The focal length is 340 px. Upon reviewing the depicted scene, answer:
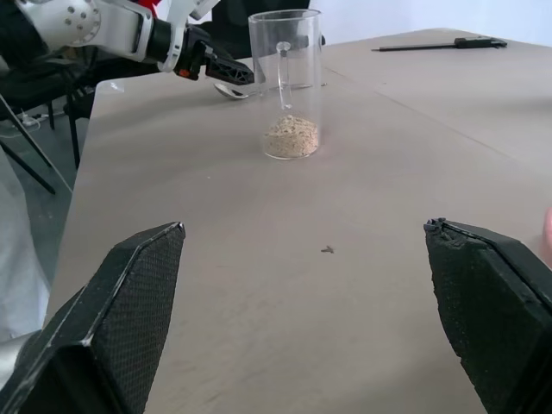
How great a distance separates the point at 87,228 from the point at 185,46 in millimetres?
266

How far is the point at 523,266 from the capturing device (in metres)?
0.07

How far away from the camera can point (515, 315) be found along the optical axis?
0.06 metres

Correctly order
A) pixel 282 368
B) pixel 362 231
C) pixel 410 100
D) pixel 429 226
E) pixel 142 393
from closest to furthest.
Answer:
pixel 142 393 < pixel 429 226 < pixel 282 368 < pixel 362 231 < pixel 410 100

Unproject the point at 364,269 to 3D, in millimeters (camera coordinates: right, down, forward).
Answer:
(55, 39, 205)

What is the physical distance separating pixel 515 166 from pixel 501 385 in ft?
0.92

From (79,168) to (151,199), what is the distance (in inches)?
4.68

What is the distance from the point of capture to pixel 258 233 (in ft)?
0.79

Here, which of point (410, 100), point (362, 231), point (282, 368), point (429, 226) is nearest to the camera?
point (429, 226)

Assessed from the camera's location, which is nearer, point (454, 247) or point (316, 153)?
point (454, 247)

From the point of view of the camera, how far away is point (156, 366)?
0.253ft

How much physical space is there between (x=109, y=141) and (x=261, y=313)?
12.37 inches

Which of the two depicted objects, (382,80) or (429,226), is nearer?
(429,226)

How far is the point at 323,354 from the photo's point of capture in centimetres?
16.3

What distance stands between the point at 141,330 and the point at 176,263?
0.03 m

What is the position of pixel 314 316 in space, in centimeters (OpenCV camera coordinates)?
(2.2, 6.0, 18.3)

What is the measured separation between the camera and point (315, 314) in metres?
0.18

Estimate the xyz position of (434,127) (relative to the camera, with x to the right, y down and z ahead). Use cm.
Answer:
(17.2, -8.4, 36.0)

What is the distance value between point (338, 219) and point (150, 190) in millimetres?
170

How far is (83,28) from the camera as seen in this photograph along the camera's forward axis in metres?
0.35

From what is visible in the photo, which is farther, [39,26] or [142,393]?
[39,26]

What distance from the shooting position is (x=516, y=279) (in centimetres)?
6.3

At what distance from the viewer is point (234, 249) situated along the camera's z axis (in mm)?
231
